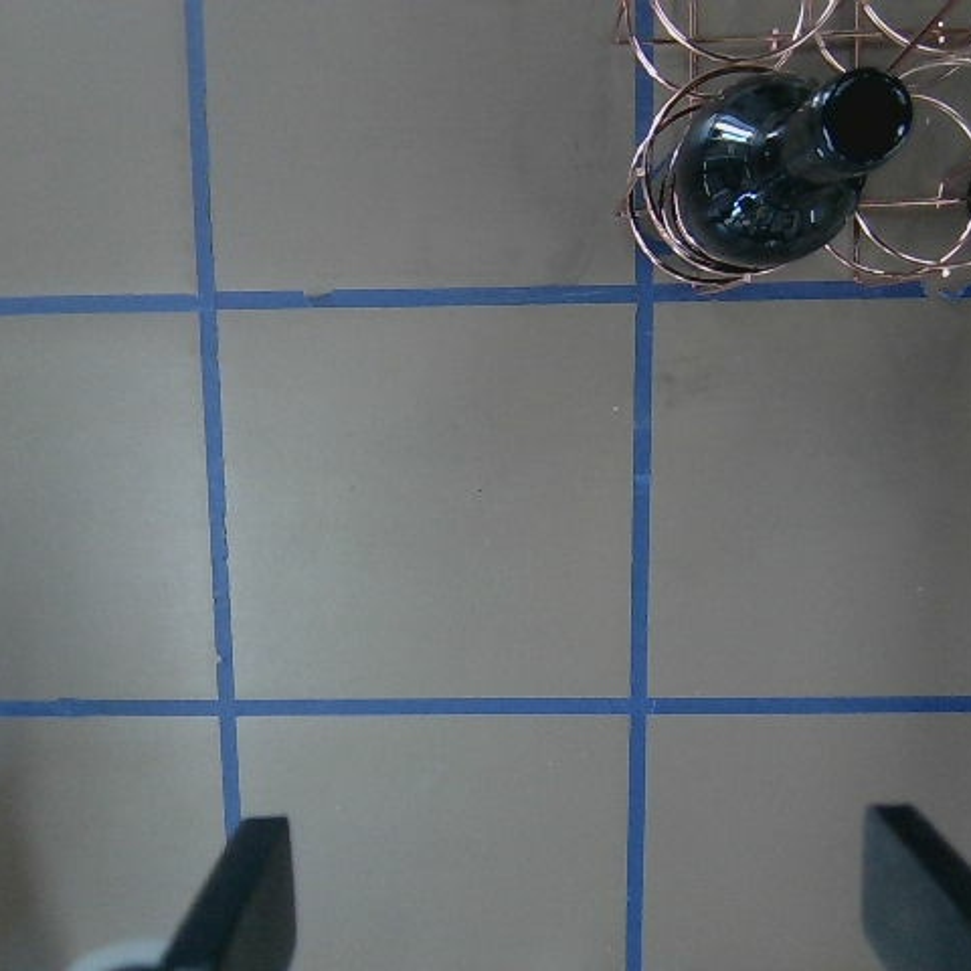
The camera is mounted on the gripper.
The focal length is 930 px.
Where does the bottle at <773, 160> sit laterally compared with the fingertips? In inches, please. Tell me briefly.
Probably 3.2 inches right.

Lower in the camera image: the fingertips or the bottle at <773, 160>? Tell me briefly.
In the camera image, the fingertips appear lower than the bottle at <773, 160>.

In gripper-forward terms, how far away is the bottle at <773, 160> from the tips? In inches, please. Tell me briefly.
6.8 inches or so.

